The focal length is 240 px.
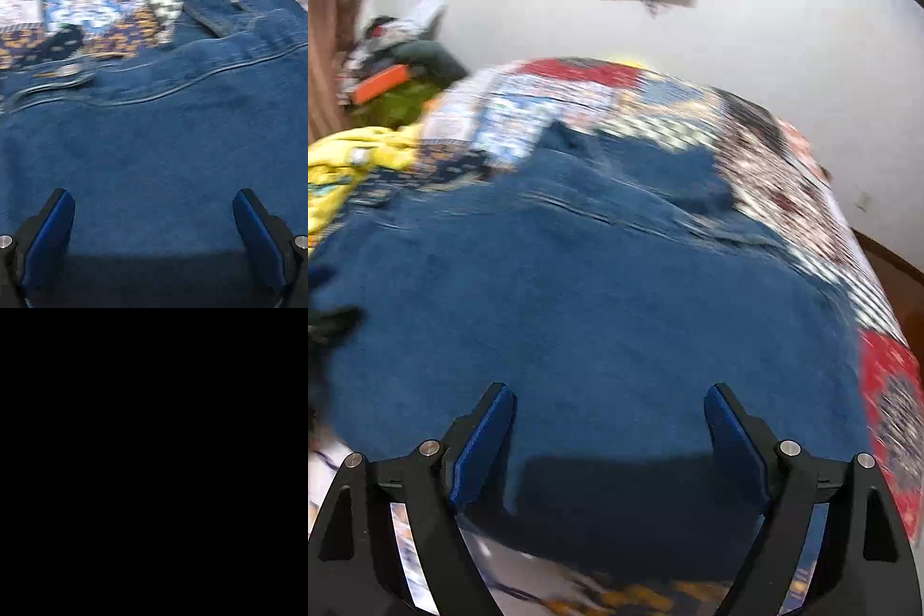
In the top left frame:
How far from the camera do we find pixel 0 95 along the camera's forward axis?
8.42 inches

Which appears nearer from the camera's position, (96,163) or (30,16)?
(96,163)

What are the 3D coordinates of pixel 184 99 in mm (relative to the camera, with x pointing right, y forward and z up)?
(21, 158, 36)

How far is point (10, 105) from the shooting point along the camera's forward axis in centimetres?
15.5

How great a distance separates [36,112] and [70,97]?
0.026 meters

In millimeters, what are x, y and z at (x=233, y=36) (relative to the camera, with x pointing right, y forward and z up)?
(66, 176, 95)

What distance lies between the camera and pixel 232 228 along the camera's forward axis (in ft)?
0.382

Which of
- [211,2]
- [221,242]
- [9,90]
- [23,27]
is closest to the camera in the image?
[221,242]

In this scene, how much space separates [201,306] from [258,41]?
191 millimetres

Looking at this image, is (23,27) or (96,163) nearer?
(96,163)

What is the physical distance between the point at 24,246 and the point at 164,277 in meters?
0.065

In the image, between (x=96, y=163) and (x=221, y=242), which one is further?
(x=96, y=163)

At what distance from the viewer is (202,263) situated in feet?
0.352

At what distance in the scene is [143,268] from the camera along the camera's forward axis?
4.24 inches

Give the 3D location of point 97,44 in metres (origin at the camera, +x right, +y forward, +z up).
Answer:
(-0.082, 0.319, 0.157)

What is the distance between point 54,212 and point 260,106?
0.138 m

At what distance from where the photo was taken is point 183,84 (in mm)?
163

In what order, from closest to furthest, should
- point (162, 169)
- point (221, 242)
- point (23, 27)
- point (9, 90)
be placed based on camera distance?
point (221, 242)
point (162, 169)
point (9, 90)
point (23, 27)

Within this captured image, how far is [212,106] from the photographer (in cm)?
15.4

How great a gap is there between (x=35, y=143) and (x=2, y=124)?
3.8 centimetres

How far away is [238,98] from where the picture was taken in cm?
15.3

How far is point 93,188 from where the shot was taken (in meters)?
0.130

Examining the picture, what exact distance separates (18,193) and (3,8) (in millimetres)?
324
